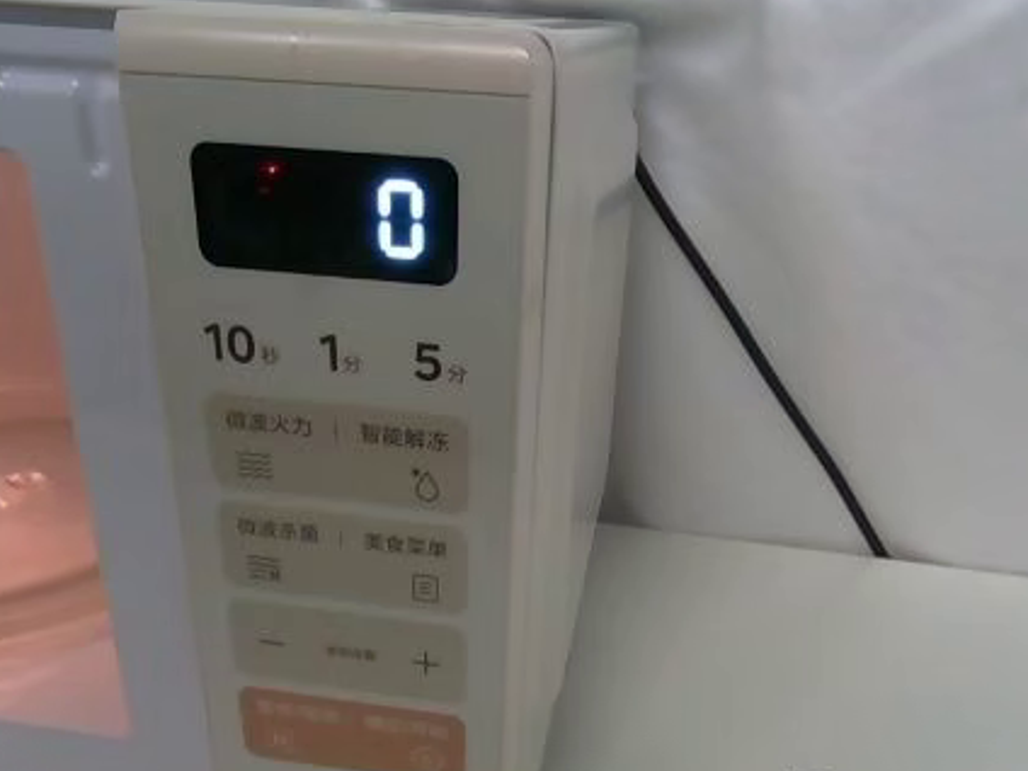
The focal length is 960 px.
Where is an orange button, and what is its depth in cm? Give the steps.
Pixel: (347, 747)
Opposite edges: (240, 719), (465, 752)
Size in pixels = √((465 − 240)² + (752 − 719)²) = 227 px
True size ≈ 5.9 cm
Distance from the camera = focal length × true size / size in pixels = 960 × 5.9 / 227 = 25.0 cm
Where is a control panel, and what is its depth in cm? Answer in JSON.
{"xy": [338, 469], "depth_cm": 20.9}
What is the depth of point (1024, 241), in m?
0.43
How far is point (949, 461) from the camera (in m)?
0.49
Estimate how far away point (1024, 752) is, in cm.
38.7
